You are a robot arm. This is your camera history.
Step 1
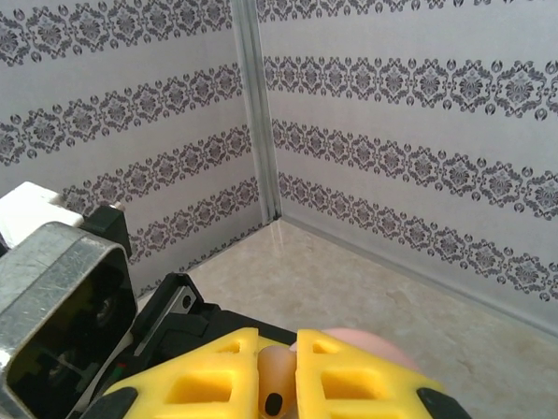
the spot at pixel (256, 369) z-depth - 7.2 centimeters
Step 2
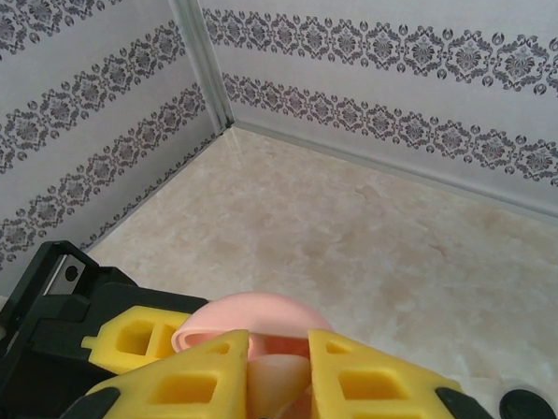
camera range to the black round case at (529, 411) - 36.3 centimeters
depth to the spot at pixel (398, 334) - 45.7 centimeters
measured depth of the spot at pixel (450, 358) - 42.6 centimeters
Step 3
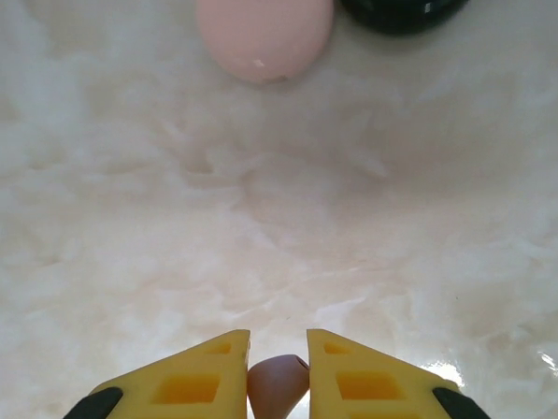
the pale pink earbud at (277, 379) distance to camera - 8.9 centimeters
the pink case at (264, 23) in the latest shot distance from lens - 12.3 centimeters
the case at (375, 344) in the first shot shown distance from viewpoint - 11.6 centimeters
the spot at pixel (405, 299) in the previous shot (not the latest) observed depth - 48.6 centimeters
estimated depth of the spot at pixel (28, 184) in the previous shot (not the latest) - 59.9 centimeters
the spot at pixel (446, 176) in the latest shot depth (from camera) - 13.7 centimeters
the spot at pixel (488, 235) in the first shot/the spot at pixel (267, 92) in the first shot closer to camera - The spot at pixel (488, 235) in the first shot
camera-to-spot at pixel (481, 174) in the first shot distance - 54.4 centimeters
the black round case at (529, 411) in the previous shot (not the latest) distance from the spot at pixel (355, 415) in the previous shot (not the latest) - 42.3 centimeters
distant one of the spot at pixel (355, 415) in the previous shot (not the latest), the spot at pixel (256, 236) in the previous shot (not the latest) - The spot at pixel (256, 236) in the previous shot (not the latest)
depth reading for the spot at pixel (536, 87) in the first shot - 45.2 centimeters
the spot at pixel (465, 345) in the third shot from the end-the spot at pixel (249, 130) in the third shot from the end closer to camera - The spot at pixel (465, 345) in the third shot from the end
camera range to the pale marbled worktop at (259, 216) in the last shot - 15.1 centimeters
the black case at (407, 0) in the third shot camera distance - 11.5 centimeters
